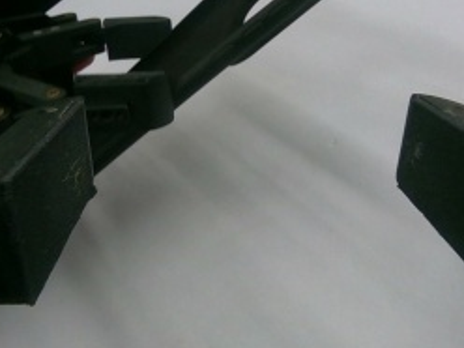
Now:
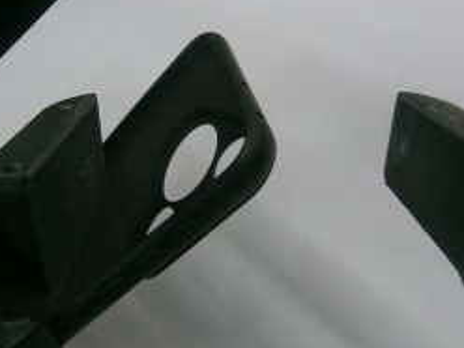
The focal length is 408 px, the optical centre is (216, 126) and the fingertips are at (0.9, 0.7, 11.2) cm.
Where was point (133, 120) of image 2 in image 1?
[212, 0]
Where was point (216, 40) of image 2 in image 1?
out of view
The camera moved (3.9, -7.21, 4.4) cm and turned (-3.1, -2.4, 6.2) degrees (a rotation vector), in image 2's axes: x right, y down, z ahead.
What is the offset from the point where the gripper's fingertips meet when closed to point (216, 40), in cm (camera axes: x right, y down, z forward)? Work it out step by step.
In image 1: out of view, so can't triangulate
Depth by eye ~ 15.3 cm
Right of the camera = (x - centre x) * depth / focal length = (216 - 216) * 15.3 / 408 = 0.0 cm
Down from the camera = (y - centre y) * depth / focal length = (40 - 126) * 15.3 / 408 = -3.2 cm
Offset = (right, down, depth) - fingertips = (0.0, -3.2, 15.3) - (0.9, 0.7, 11.2) = (-0.9, -3.9, 4.1) cm
If I closed now, would that point be between the fingertips? no
